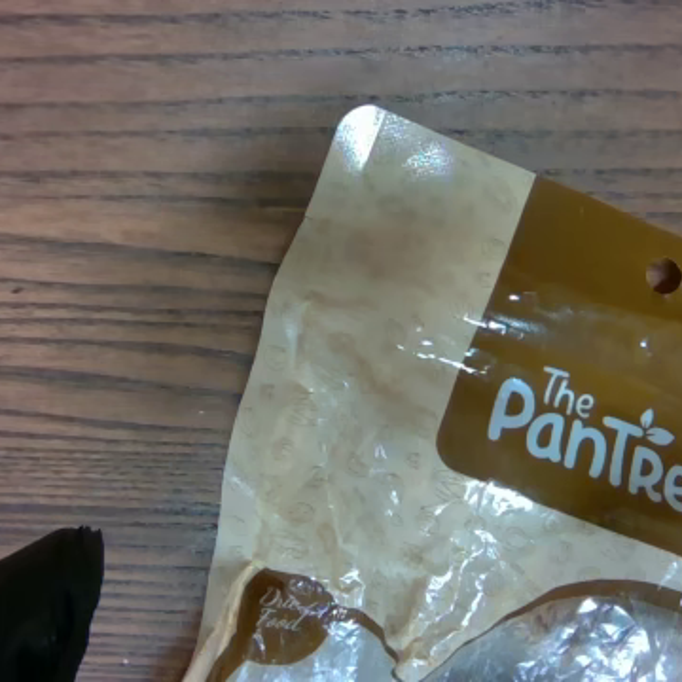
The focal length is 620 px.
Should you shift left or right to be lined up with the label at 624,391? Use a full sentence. The lateral correction needed for the label at 624,391 is to the right.
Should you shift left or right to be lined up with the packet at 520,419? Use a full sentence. The lateral correction needed for the packet at 520,419 is to the right.
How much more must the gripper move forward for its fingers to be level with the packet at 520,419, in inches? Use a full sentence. Depth-wise, along the approach, the packet at 520,419 lies in front of the fingers by 1.4 in.
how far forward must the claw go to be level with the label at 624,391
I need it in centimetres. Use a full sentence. The along-axis distance from the fingertips to the label at 624,391 works out to 4.1 cm.
